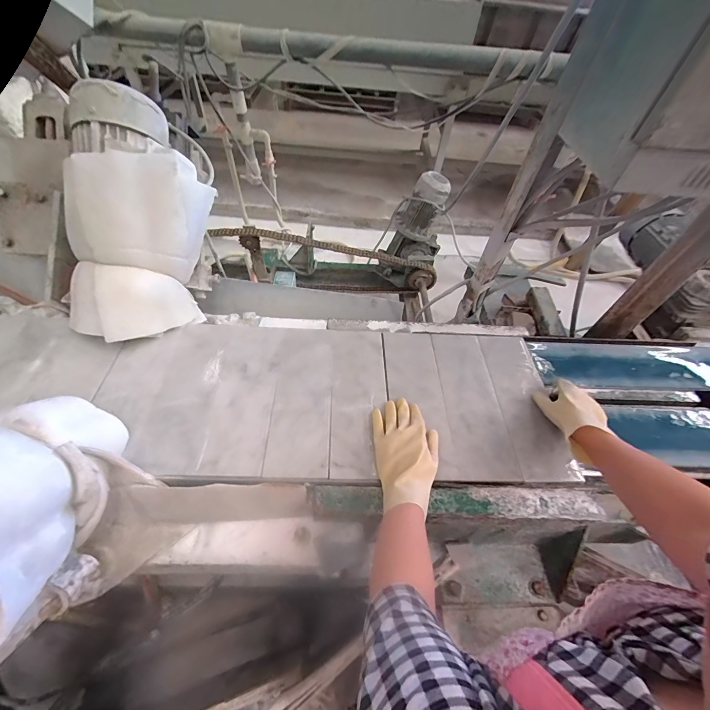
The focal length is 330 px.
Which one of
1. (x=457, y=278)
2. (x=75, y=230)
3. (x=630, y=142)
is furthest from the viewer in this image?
(x=457, y=278)

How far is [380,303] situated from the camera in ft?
2.85

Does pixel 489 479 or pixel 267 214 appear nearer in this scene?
pixel 489 479

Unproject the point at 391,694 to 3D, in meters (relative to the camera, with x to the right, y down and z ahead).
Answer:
(0.021, 0.193, 0.189)

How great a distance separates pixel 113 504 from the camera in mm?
505

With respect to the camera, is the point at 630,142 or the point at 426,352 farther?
the point at 426,352

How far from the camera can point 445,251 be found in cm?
224.3

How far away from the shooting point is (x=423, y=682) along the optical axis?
0.19 meters

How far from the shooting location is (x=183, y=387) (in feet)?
1.93

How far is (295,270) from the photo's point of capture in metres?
1.73

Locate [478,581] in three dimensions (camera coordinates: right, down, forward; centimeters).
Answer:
(27.7, 50.5, 74.2)

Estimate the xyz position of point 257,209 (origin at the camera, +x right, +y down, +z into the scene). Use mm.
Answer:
(-675, -1013, 2308)

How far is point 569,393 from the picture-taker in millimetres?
566

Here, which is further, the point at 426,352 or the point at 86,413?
the point at 426,352

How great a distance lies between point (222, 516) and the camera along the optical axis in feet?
1.68

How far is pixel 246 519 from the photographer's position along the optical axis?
520 mm

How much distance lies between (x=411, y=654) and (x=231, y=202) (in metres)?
2.54

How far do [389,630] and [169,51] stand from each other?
1.97 m

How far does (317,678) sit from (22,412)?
0.51 meters

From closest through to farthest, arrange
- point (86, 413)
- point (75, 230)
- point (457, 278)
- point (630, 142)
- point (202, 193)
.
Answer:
1. point (630, 142)
2. point (86, 413)
3. point (75, 230)
4. point (202, 193)
5. point (457, 278)

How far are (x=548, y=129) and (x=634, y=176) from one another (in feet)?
0.56

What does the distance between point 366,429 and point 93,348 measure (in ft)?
1.73

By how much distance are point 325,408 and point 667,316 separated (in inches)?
35.05
